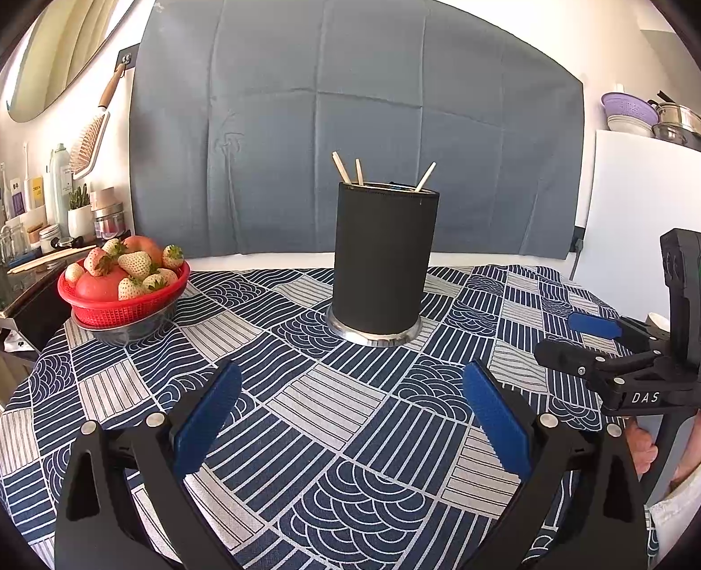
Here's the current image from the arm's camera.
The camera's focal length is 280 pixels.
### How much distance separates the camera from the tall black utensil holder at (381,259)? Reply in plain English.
257 millimeters.

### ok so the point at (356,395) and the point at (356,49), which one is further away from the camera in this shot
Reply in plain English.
The point at (356,49) sits farther back.

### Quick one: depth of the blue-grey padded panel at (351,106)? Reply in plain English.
The blue-grey padded panel at (351,106) sits about 421 millimeters away.

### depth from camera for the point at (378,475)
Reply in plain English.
Its depth is about 151 millimeters.

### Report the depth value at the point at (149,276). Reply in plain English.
233 millimeters from the camera.

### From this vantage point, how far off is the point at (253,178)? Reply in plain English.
About 445 millimeters.

